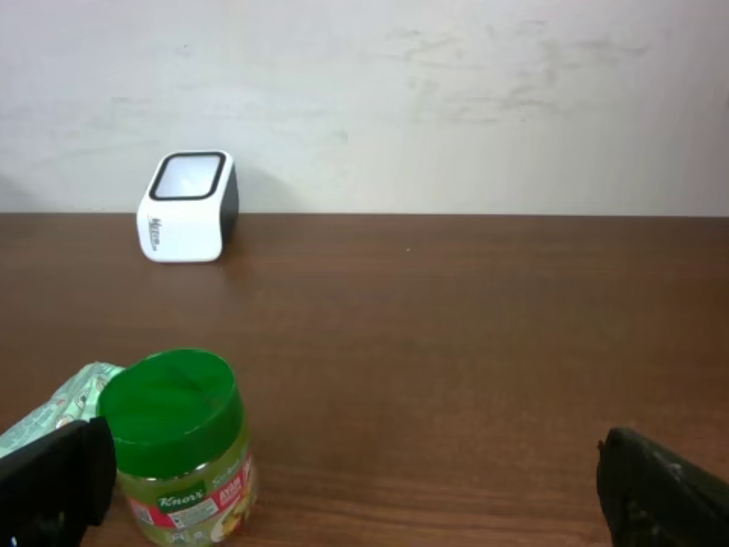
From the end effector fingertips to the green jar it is 16.0 cm.
